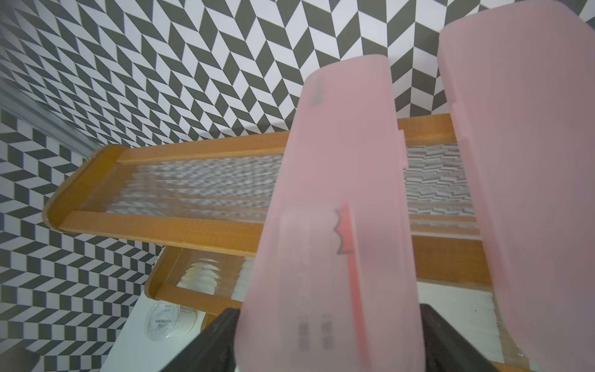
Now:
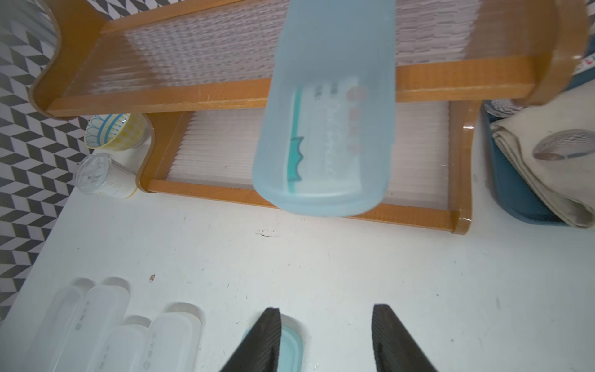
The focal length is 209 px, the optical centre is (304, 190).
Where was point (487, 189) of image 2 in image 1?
out of view
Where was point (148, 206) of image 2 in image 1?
hidden
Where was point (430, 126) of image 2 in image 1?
[473, 306]
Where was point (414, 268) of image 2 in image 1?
out of view
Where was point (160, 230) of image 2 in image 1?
out of view
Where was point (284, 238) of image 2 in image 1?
out of view
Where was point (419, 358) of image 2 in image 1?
on the gripper
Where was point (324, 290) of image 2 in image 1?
out of view
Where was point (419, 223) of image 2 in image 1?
out of view
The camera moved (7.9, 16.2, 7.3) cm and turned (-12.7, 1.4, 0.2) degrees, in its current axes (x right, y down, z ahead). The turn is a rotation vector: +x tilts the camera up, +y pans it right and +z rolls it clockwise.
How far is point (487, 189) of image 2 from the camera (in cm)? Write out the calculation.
Match in image 1: out of view, so can't triangulate
Depth ~ 23.4 cm
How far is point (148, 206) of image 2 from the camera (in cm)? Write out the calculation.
Match in image 1: hidden, so can't triangulate
Depth ~ 37.0 cm
